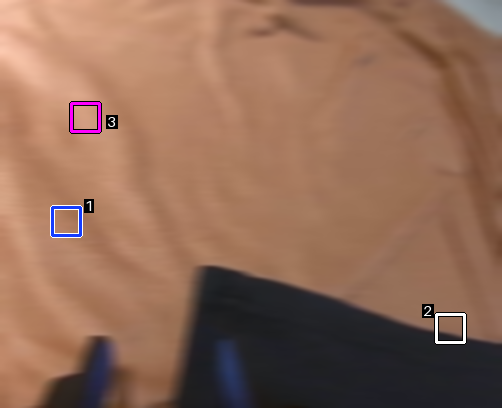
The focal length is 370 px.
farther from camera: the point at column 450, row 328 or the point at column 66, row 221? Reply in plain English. The point at column 450, row 328 lies farther out.
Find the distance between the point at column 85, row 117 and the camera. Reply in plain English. That's 0.192 m.
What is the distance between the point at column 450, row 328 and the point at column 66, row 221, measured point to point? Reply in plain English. Approximately 0.234 m.
